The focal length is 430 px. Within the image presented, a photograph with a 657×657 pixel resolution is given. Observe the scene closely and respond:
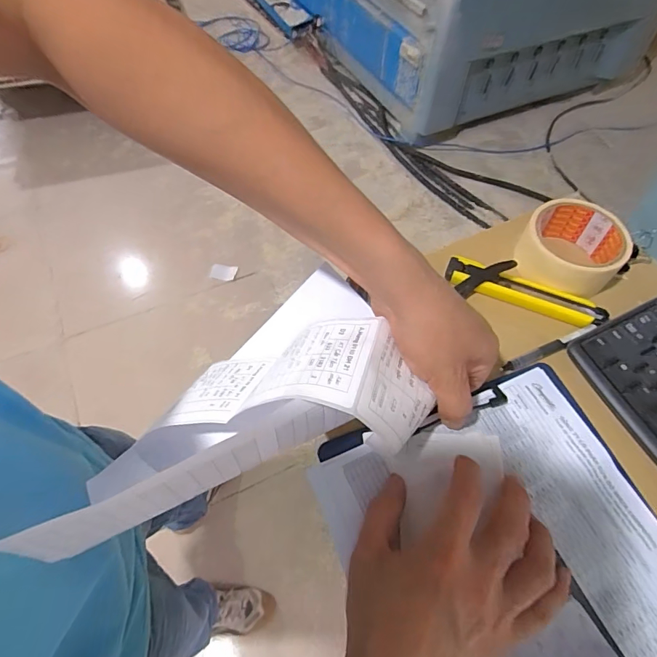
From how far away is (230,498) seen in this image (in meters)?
1.346

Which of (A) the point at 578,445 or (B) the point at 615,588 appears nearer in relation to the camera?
(B) the point at 615,588

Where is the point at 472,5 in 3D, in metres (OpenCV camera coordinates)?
(0.557, -1.247, 1.678)

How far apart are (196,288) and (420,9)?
4.855 feet

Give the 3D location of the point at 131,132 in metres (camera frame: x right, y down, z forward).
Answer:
(-0.115, -0.115, 0.254)

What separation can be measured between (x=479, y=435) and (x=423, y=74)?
1987mm

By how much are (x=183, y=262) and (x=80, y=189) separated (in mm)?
762

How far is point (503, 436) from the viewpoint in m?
0.350

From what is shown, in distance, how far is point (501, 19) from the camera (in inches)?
68.62

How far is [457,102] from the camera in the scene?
2.096 metres

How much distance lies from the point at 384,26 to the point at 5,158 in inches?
76.26

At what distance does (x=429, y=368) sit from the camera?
30.1 cm

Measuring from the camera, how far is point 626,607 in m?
0.293

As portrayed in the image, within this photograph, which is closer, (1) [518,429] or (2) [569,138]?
(1) [518,429]

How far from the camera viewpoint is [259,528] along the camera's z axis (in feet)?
4.198

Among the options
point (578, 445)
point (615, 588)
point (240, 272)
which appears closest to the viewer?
point (615, 588)

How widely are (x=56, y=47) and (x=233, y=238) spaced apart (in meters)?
1.656

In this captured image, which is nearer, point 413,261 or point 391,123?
point 413,261

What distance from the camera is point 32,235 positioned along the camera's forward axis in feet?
6.405

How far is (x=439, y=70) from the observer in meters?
1.975

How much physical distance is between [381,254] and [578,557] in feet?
0.843

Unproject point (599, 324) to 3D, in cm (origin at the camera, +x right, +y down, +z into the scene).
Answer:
(25.1, -0.4, 40.3)

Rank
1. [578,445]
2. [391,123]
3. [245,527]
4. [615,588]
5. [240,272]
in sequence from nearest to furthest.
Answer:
[615,588]
[578,445]
[245,527]
[240,272]
[391,123]
